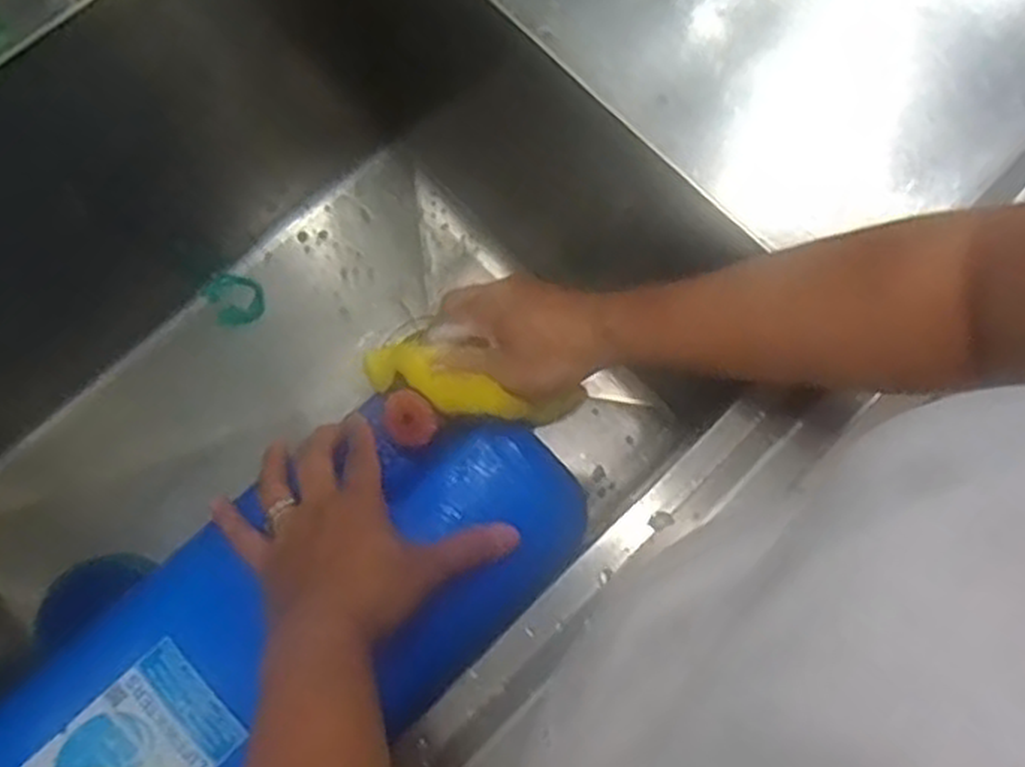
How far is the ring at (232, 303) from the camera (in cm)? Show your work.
Edge pixels: (200, 297), (265, 297)
Physical span ≈ 6.7 cm
Apparent span = 265 − 200 = 65 px
Focal length ≈ 850 px
Distance from the camera = focal length × physical span ÷ apparent span = 850 × 6.7 ÷ 65 = 87.6 cm
